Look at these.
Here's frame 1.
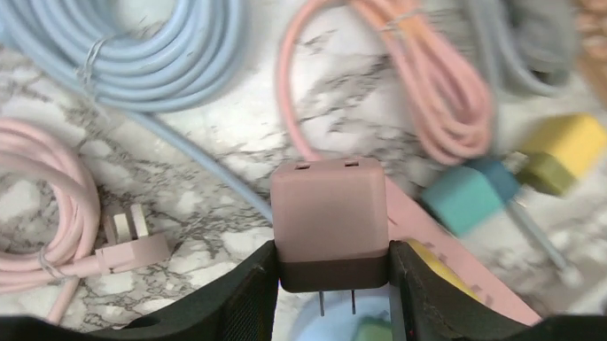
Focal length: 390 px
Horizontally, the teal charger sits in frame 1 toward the right.
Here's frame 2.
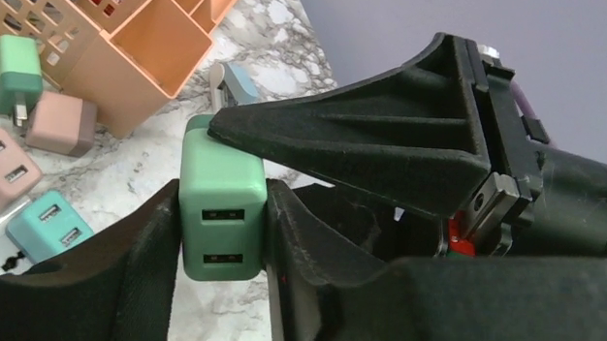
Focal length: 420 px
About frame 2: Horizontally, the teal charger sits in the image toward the left.
